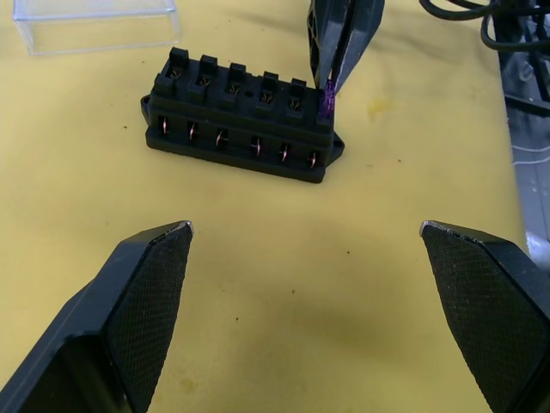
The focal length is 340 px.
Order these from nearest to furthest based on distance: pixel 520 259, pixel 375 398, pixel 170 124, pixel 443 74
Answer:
pixel 520 259, pixel 375 398, pixel 170 124, pixel 443 74

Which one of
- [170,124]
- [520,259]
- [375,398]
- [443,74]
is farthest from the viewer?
[443,74]

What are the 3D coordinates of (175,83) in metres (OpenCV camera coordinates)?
(-0.051, -0.060, 0.172)

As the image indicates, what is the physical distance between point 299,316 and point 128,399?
0.294 feet

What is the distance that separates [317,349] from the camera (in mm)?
136

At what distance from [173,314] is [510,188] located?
0.687ft

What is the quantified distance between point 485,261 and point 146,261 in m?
0.072

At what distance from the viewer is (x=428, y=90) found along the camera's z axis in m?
0.245

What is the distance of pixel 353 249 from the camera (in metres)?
0.162

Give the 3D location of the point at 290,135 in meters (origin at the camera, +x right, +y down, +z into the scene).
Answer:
(0.008, -0.033, 0.171)

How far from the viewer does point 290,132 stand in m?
0.170

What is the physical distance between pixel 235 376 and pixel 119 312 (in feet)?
0.283

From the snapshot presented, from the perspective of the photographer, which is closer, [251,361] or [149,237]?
[149,237]

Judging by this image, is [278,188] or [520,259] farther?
[278,188]

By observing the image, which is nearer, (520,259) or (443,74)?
(520,259)

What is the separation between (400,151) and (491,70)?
140 mm

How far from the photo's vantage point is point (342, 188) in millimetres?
186

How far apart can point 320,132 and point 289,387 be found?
0.376ft

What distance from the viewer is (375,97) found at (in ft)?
0.762

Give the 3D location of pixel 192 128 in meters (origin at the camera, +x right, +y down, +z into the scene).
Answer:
(-0.043, -0.038, 0.174)

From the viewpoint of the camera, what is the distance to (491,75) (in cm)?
26.8

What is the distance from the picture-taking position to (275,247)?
0.528ft

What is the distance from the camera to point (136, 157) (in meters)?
0.186
